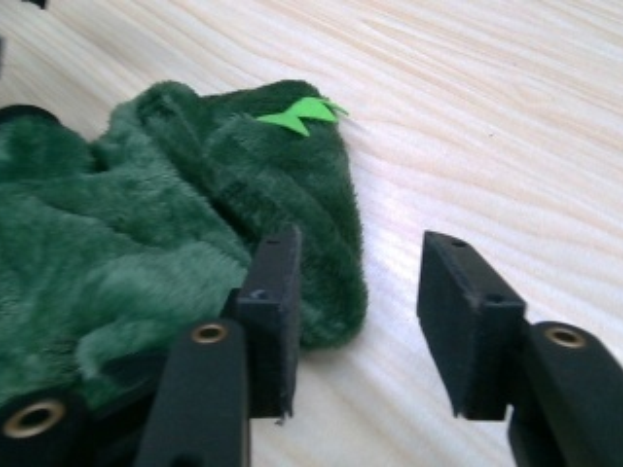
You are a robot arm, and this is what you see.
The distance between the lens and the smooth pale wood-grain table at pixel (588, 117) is 20.4 cm.
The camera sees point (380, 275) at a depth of 17.8 cm.
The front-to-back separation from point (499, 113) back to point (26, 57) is 5.2 cm.
